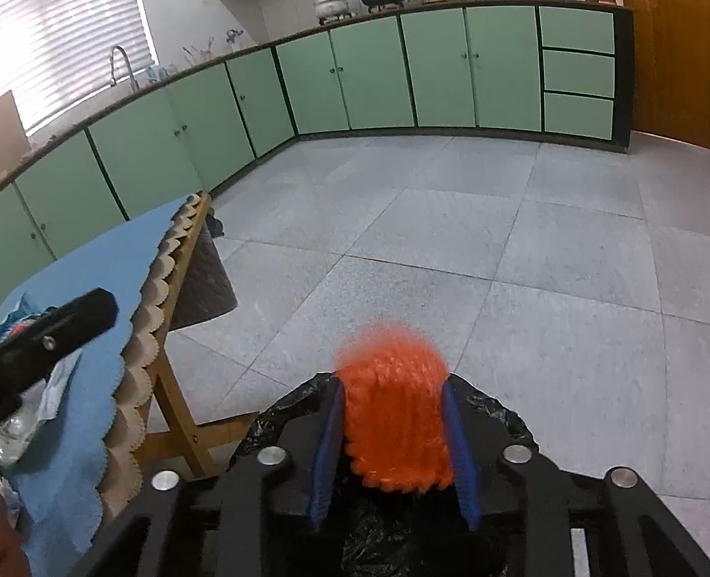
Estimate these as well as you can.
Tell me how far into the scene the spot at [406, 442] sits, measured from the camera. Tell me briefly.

Close to 4.0 inches.

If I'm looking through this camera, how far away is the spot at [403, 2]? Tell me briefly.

I'd say 65.8 inches.

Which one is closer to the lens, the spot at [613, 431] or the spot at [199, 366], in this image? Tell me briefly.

That's the spot at [613, 431].

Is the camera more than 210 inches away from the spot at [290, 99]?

No

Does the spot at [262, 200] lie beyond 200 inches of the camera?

No

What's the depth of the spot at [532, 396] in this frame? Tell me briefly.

Close to 26.0 inches.

